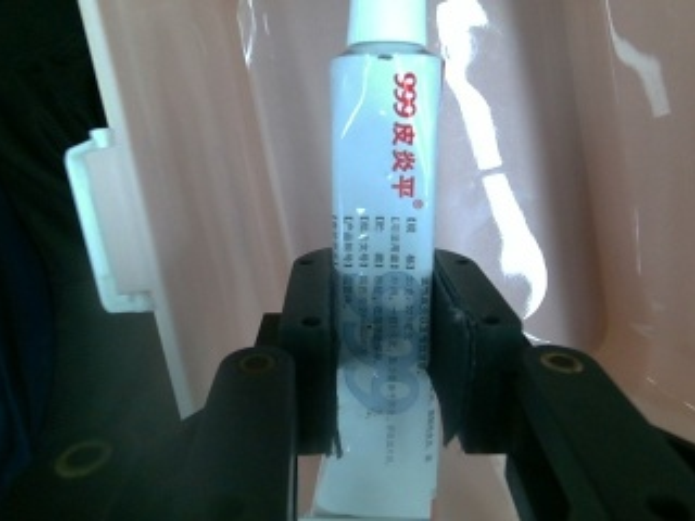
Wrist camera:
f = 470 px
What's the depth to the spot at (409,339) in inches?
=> 3.8 in
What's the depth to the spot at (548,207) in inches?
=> 8.7 in
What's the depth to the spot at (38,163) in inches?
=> 11.6 in
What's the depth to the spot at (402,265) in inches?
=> 3.7 in
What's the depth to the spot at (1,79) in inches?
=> 12.2 in
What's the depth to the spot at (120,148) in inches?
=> 4.0 in
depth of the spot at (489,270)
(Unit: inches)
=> 8.9 in
